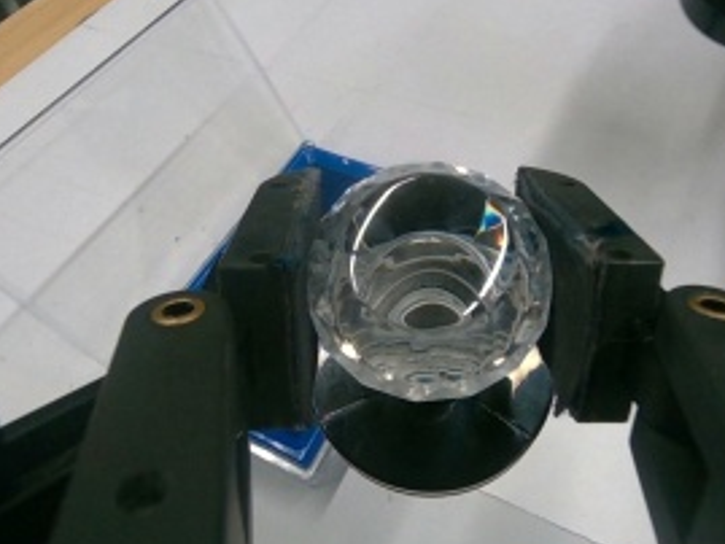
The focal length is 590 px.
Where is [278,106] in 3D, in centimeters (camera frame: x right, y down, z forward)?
(-4.6, -9.3, 32.8)

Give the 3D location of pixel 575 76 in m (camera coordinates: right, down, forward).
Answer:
(0.119, -0.109, 0.318)

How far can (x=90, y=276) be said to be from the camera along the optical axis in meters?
0.273

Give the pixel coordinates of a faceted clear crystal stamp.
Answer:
(429, 284)

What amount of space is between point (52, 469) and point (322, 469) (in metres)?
0.149

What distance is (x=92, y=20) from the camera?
403 millimetres

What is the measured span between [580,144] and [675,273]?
8.4 centimetres

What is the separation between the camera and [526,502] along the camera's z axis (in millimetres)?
196

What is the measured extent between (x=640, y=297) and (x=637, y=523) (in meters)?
0.144

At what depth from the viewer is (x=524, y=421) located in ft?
0.351

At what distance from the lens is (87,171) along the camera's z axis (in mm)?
226

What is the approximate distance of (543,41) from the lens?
339 millimetres

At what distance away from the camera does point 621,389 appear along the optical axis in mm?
85

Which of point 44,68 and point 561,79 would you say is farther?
point 44,68

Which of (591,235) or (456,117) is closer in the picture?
(591,235)

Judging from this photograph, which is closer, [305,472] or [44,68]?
[305,472]

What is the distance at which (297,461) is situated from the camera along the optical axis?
19.7cm

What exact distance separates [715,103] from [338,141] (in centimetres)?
19.9
